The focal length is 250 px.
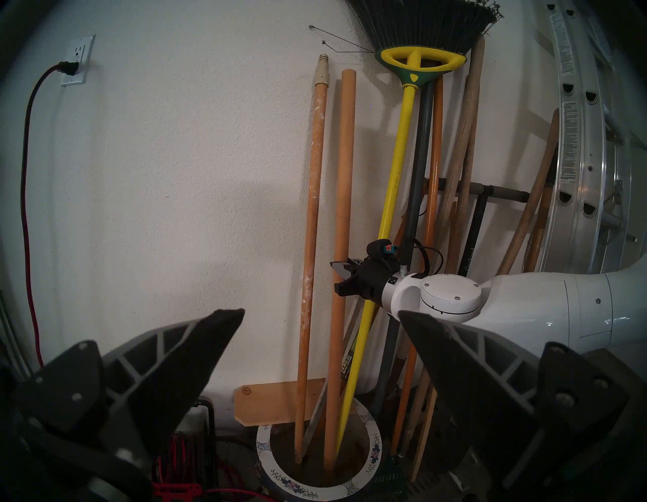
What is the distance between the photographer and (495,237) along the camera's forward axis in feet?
2.681

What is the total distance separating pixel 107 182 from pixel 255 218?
334 mm

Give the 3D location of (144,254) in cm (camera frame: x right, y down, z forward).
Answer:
(-41.4, 1.0, 53.5)

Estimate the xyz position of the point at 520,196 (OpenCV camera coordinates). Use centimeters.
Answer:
(62.4, -16.6, 69.5)

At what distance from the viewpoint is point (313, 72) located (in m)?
0.493

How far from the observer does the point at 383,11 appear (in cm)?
42.6

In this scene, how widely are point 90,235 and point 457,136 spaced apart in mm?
914

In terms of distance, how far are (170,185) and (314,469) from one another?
89.9 centimetres

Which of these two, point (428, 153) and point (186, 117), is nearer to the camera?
point (186, 117)

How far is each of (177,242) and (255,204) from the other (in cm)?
20.2

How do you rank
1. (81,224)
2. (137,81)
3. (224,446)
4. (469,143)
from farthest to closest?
(224,446), (469,143), (81,224), (137,81)

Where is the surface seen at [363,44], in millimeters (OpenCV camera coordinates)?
(93, -461, 493)

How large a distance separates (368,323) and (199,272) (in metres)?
0.425

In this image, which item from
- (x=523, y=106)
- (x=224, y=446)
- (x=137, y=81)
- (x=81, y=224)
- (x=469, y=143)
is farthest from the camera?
(x=224, y=446)

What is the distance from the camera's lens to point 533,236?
74.3 cm

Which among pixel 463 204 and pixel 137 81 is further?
pixel 463 204

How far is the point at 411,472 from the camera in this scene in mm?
715

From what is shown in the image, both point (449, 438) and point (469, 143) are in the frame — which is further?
point (449, 438)

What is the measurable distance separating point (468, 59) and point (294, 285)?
78.1 centimetres

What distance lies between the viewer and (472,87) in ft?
1.707

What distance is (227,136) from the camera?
49.6cm

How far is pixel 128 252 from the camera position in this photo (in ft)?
1.714

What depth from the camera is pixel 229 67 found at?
0.448 metres
